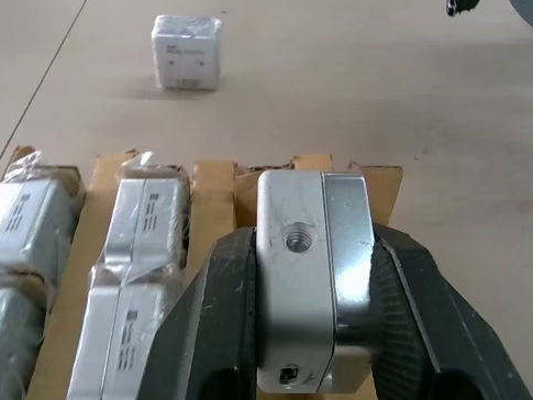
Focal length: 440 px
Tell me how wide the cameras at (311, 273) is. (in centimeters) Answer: 2.0 cm.
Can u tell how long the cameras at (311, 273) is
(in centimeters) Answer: 4.4 cm.
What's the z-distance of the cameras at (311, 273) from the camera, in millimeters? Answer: 75 mm.
